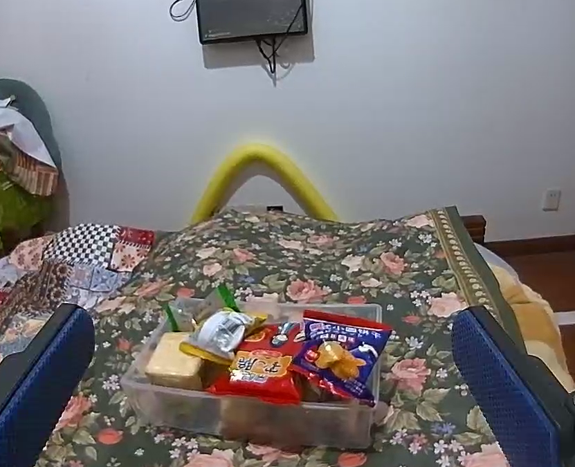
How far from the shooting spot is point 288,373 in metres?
0.376

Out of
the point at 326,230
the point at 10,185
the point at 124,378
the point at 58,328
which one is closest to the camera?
the point at 58,328

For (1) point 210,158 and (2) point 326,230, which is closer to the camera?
(2) point 326,230

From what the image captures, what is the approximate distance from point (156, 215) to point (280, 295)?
1313 mm

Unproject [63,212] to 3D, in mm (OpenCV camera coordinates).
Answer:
(-1062, -85, 1837)

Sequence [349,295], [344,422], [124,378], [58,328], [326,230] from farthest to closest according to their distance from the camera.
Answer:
[326,230] → [349,295] → [124,378] → [344,422] → [58,328]

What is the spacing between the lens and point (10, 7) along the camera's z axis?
1.442m

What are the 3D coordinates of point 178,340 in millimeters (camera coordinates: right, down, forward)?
(-118, 119, 449)

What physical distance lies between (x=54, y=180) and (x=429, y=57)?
5.156 ft

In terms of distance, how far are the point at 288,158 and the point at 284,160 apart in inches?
0.72

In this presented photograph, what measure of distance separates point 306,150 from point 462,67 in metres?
0.690

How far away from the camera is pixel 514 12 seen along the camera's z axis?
1.307 m

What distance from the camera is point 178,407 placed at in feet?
1.310

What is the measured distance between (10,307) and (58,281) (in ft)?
0.557

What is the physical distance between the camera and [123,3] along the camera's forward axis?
142.4cm

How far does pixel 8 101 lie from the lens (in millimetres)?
1480

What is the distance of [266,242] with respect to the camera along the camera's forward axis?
84.4 centimetres

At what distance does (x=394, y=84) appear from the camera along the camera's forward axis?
1.484 meters

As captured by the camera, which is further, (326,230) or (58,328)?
(326,230)

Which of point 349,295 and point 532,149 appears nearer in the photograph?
point 349,295

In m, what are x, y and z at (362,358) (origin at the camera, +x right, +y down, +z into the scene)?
(0.067, 0.111, 0.365)

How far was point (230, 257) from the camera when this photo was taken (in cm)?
72.7

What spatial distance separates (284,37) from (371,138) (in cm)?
50.5
